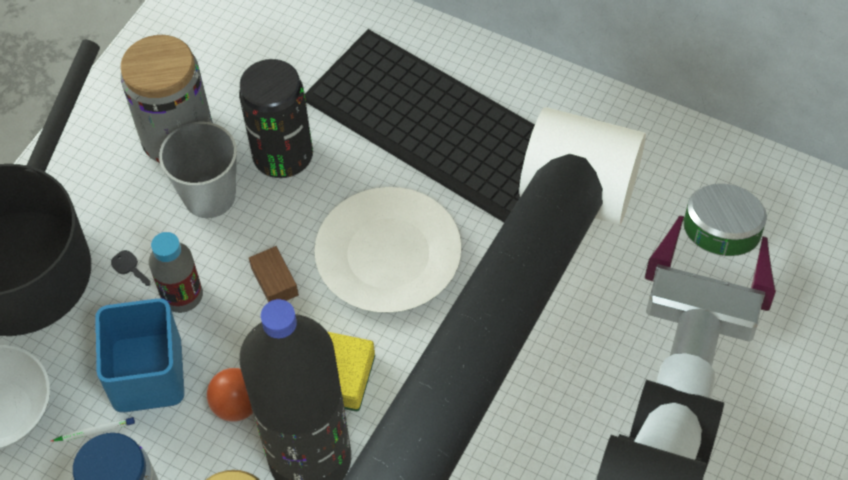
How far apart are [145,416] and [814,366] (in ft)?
2.370

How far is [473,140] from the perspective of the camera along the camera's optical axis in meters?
1.740

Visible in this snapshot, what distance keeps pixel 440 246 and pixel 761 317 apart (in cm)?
36.5

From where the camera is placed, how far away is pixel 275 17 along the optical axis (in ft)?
6.120

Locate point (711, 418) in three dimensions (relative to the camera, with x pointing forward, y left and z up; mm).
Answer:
(1352, -264, -164)

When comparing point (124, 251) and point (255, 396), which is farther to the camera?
point (124, 251)

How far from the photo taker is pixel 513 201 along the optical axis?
169.0 cm

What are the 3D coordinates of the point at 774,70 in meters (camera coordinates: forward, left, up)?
(1.648, -0.392, 0.190)

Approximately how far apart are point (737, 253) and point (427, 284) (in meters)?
0.340

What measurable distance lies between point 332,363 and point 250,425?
0.858 ft

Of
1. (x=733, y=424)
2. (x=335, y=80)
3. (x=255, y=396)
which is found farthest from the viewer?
(x=335, y=80)

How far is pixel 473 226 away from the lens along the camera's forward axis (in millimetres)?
1694

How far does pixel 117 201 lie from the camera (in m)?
1.724

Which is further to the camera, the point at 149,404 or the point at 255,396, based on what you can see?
the point at 149,404

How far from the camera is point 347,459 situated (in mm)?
1519

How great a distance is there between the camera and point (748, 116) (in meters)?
1.732

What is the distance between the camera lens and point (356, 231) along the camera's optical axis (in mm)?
1689
